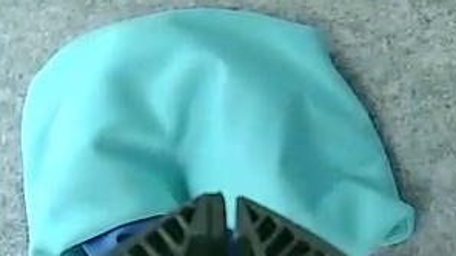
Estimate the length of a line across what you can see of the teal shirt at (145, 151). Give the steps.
True size ≈ 15.9 cm
Edges: (24, 169), (370, 120)
Apparent size = sqrt((370 - 24)^2 + (169 - 120)^2) = 349 px
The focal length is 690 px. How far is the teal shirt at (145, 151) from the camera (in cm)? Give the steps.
Distance = focal length * true size / apparent size = 690 * 15.9 / 349 = 31.4 cm
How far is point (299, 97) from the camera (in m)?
0.314
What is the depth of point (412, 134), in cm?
34.0
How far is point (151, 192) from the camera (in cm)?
28.6
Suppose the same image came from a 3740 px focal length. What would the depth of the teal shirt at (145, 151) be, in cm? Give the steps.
Distance = focal length * true size / apparent size = 3740 * 15.9 / 349 = 170.4 cm
